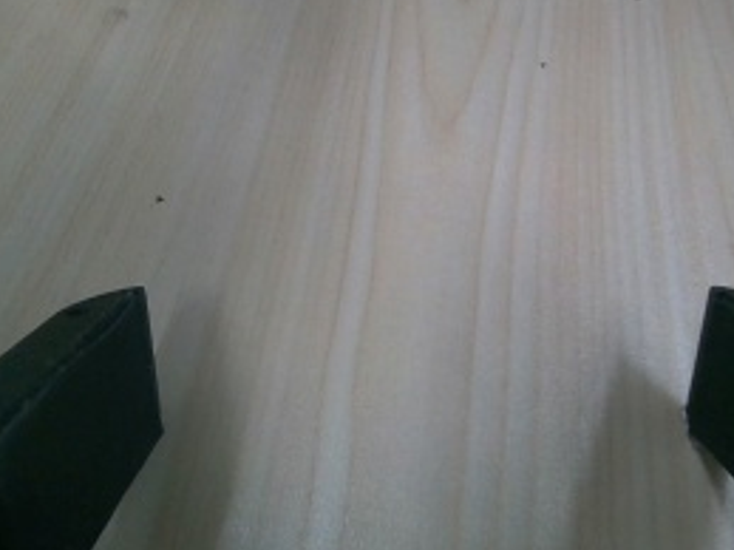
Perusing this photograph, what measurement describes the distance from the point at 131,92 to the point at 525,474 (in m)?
0.110

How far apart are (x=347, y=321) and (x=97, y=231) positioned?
0.168 ft

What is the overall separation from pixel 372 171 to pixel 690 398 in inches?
2.75

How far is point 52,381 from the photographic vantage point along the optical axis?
0.063 m

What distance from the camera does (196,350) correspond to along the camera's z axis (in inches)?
4.16

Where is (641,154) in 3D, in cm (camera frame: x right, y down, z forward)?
(5.7, -2.5, 12.7)

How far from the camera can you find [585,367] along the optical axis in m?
0.106

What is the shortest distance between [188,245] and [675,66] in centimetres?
11.4

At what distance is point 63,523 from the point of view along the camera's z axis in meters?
0.064

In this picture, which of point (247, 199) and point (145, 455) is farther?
point (247, 199)

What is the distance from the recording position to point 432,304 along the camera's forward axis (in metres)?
0.110

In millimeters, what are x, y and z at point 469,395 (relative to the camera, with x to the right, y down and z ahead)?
(17, 20, 103)

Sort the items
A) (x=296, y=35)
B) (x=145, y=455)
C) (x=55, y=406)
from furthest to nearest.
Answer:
(x=296, y=35), (x=145, y=455), (x=55, y=406)

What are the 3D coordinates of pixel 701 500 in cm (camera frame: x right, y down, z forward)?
(5.2, 3.5, 9.6)

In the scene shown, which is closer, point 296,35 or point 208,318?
point 208,318

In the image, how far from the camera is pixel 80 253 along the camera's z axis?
0.374 feet

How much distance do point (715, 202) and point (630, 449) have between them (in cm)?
5.5

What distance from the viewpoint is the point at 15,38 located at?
0.140 metres

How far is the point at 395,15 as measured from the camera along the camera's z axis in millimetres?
145

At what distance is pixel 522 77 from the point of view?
0.136 m

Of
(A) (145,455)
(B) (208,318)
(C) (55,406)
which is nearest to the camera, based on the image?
(C) (55,406)

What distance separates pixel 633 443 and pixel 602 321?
0.85 inches

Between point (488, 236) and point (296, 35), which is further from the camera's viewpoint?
point (296, 35)
